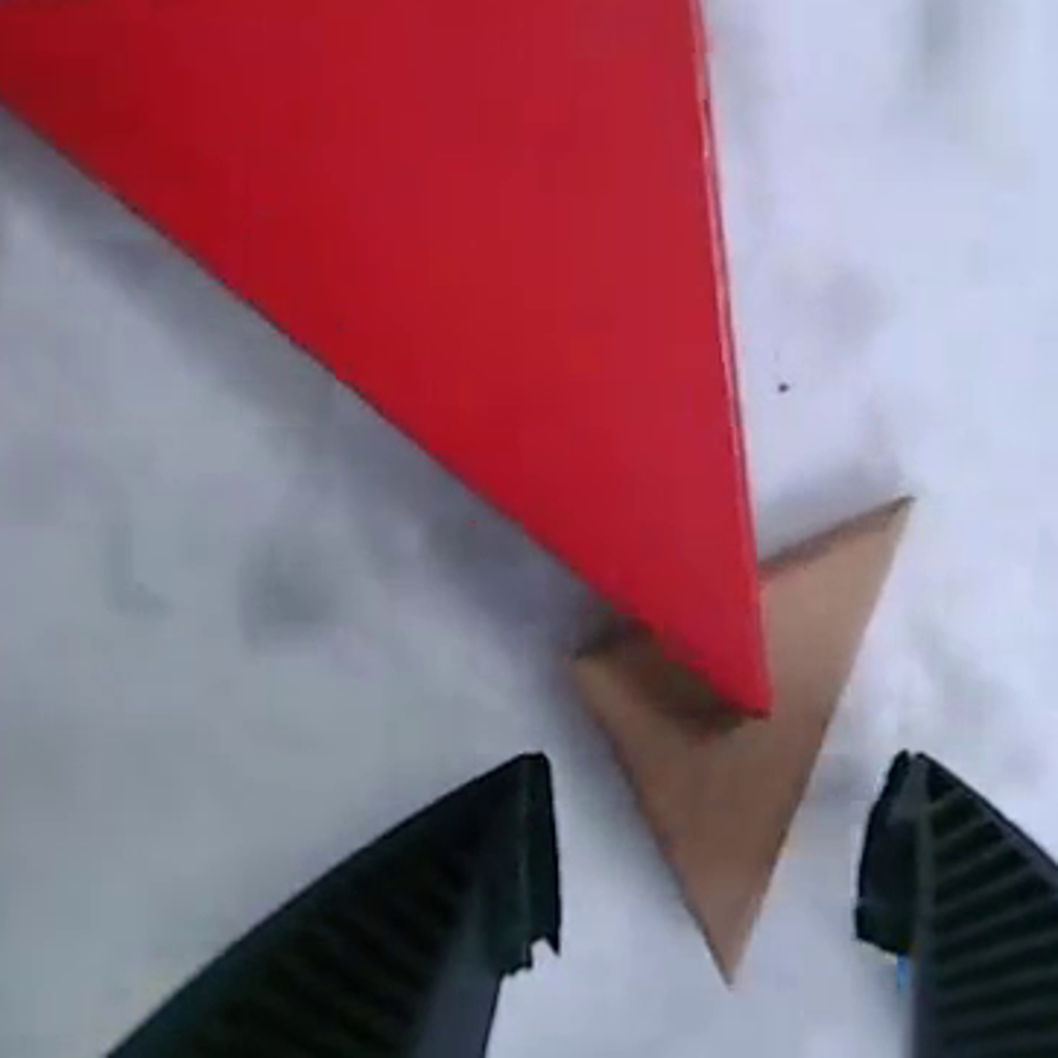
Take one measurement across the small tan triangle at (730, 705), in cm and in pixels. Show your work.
True size ~ 2.5 cm
Edge pixels: (582, 649), (822, 741)
Size in pixels = sqrt((822 - 582)**2 + (741 - 649)**2) = 257 px
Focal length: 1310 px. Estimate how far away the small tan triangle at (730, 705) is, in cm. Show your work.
Distance from the camera = focal length * true size / size in pixels = 1310 * 2.5 / 257 = 12.7 cm
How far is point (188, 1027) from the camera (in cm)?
9.3
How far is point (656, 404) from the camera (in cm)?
11.8
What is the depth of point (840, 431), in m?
0.127
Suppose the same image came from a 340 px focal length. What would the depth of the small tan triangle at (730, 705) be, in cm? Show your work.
Distance from the camera = focal length * true size / size in pixels = 340 * 2.5 / 257 = 3.3 cm
